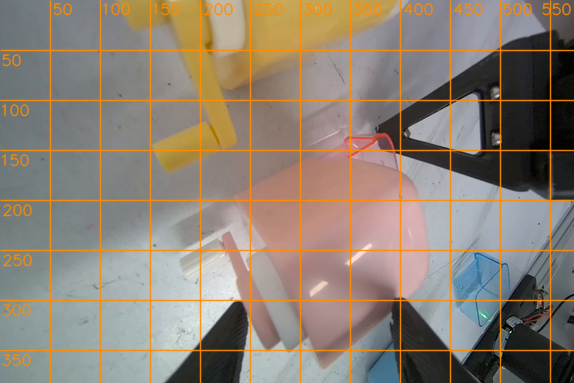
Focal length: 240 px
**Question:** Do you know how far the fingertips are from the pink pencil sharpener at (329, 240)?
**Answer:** The pink pencil sharpener at (329, 240) sits 3.7cm from the gripper's fingertips.

